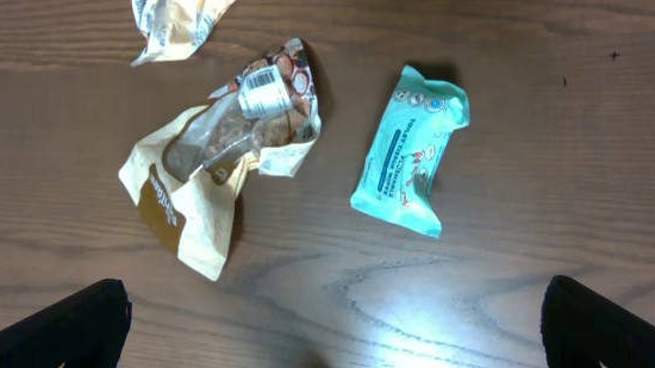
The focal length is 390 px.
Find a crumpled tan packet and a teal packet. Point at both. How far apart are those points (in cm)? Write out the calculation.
Crumpled tan packet: pixel (220, 160), depth ≈ 32.9 cm
Teal packet: pixel (410, 150), depth ≈ 28.1 cm
Difference in the image plane ≈ 14.8 cm
Depth difference = 32.9 − 28.1 = 4.8 cm
Straight-line distance = √(difference in the image plane² + depth difference²) = √(14.8² + 4.8²) = 15.6 cm
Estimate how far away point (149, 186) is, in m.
0.354
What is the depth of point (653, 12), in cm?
28.6
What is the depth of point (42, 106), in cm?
41.6
